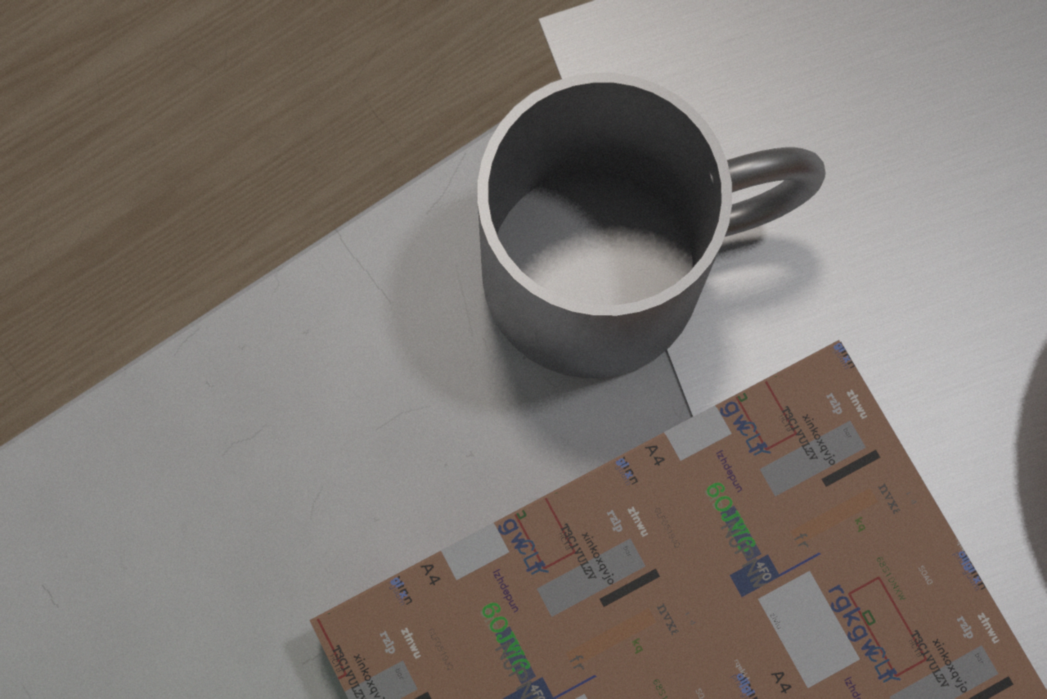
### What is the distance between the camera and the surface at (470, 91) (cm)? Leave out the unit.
125.0

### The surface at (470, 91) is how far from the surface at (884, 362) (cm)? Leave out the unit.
72.1

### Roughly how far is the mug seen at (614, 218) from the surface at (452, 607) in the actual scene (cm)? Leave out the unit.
14.5

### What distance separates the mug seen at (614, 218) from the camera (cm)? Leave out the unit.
58.0

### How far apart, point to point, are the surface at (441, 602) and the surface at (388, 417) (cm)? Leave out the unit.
7.3

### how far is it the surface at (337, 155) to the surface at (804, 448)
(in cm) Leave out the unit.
75.4

